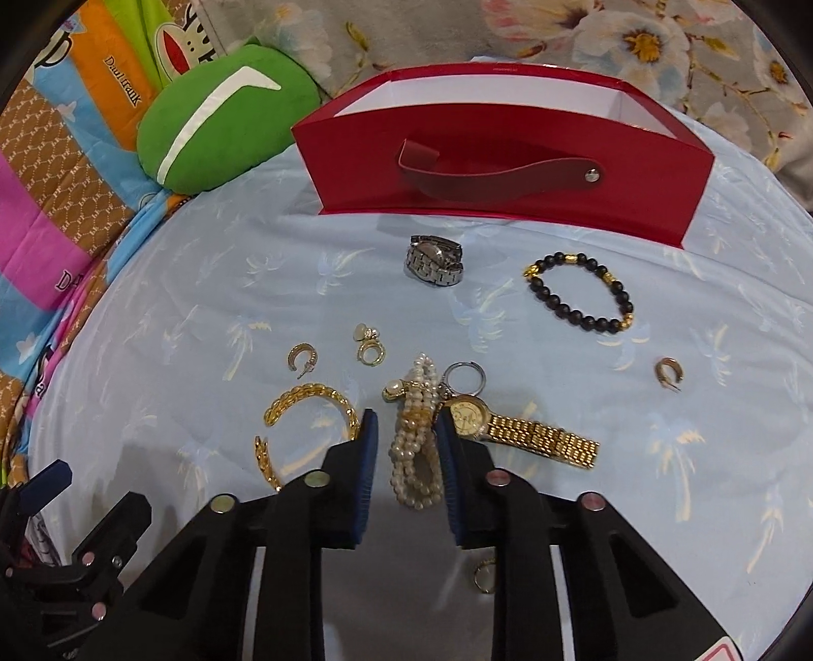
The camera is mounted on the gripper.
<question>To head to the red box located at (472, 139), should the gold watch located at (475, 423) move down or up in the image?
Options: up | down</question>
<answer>up</answer>
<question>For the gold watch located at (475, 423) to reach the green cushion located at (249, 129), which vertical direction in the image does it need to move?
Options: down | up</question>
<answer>up</answer>
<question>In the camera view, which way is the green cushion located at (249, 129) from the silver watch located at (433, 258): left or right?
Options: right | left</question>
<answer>left</answer>
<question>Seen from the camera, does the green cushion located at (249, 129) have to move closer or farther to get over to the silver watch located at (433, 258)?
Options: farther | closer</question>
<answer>closer</answer>
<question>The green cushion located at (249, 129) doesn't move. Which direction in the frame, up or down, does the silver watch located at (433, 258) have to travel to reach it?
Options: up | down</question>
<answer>up</answer>
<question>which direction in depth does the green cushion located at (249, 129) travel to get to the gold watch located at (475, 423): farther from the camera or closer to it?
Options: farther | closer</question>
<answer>closer</answer>
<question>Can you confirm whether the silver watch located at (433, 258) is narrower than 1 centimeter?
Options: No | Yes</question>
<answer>No</answer>
